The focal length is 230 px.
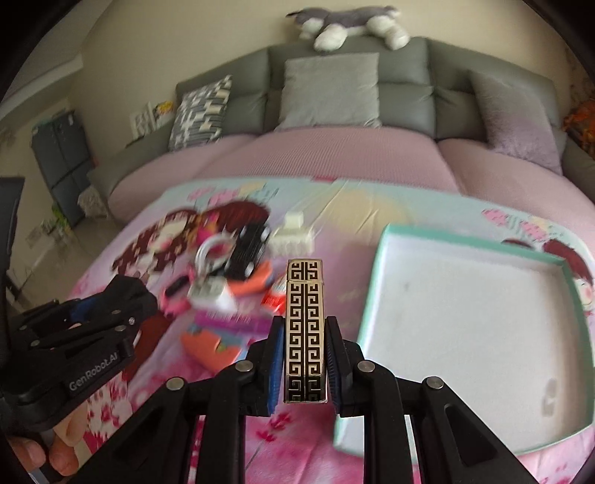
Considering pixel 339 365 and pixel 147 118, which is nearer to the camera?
pixel 339 365

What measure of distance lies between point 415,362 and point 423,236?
145 millimetres

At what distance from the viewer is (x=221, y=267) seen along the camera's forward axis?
10.42 inches

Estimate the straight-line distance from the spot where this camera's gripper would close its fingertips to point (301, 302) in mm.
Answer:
25

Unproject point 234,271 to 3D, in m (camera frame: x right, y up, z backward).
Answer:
(-0.071, -0.009, -0.236)

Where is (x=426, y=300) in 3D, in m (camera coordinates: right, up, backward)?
(0.124, -0.037, -0.202)

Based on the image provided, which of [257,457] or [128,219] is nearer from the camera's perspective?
[257,457]

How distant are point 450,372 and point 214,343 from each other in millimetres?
208

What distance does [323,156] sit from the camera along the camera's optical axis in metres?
0.521

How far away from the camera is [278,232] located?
0.281 metres

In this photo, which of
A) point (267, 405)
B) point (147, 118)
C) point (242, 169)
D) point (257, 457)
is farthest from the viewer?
point (147, 118)

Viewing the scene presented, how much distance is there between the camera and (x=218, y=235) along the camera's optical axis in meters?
0.282

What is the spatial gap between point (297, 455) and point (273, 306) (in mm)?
139

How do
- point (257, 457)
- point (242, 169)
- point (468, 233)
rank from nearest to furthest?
1. point (257, 457)
2. point (468, 233)
3. point (242, 169)

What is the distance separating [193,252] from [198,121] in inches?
37.17

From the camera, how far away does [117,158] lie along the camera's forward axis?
3.141 feet

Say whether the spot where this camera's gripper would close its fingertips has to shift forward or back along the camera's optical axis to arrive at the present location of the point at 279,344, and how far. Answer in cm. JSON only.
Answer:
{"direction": "back", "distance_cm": 3.6}

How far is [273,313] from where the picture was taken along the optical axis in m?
0.218

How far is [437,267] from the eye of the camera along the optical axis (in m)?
0.227

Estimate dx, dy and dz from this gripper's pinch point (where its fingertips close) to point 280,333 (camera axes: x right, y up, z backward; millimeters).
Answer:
(-10, 4, 28)

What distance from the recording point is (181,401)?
0.057 meters

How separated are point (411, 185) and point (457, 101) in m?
0.666

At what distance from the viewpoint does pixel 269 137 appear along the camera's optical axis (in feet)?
2.425

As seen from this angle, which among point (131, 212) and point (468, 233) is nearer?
point (468, 233)

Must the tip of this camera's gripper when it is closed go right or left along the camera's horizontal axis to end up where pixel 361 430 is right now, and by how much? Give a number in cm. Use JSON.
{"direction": "right", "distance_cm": 4.3}

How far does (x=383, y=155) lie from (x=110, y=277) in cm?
65.4

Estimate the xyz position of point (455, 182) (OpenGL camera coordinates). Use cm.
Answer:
(36.6, 19.2, -43.1)
